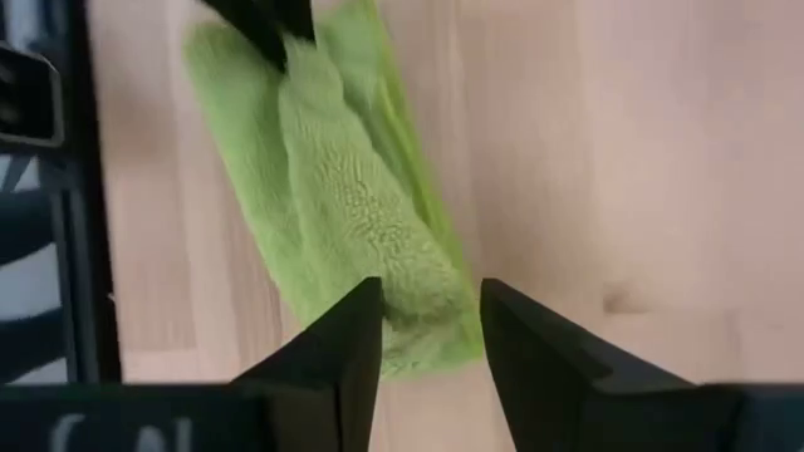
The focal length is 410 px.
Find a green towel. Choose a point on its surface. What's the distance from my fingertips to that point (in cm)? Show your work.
Where the fingertips would meet: pixel (443, 296), depth ≈ 10.9 cm
Green towel: pixel (310, 126), depth ≈ 15.4 cm
Forward = object depth - fingertip depth = 15.4 - 10.9 = 4.5 cm
Right of the fingertips ≈ -4.6 cm
Down from the fingertips ≈ -5.6 cm
Total distance = √(forward² + right² + down²) = √(4.5² + (-4.6)² + (-5.6)²) = 8.5 cm
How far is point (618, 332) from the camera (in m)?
0.160
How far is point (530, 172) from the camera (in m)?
0.165
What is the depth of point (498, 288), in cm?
9.6
